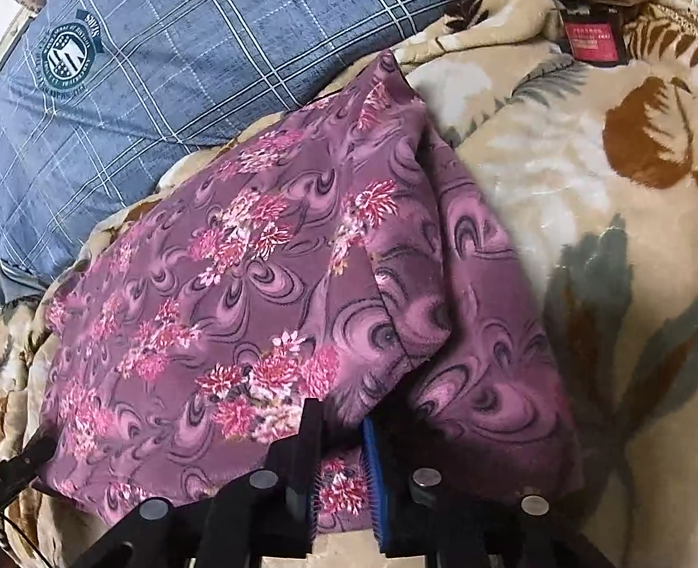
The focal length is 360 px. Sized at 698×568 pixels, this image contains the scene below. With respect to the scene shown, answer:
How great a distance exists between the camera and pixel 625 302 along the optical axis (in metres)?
0.115

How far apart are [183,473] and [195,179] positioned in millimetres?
219

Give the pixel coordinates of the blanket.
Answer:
(648, 266)

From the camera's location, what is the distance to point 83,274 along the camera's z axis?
1.183 ft

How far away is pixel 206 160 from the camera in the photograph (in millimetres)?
372

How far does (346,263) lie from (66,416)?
0.277m

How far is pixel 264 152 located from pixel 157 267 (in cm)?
10.8

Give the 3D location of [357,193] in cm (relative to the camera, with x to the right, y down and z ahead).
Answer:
(0.4, -3.7, 14.5)

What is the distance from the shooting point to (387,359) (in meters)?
0.106

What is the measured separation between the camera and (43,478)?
0.550 ft

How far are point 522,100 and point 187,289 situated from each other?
23.2cm

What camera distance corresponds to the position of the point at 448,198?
5.65 inches

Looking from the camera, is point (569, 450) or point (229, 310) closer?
point (569, 450)

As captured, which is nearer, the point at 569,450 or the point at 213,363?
the point at 569,450

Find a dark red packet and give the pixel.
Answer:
(593, 38)

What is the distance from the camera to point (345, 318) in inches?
4.70

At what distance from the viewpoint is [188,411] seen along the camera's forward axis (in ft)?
0.484

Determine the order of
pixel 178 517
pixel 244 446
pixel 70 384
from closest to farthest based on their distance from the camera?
pixel 178 517 → pixel 244 446 → pixel 70 384

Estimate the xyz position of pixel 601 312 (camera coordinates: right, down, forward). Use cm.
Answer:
(10.3, 0.9, 12.0)
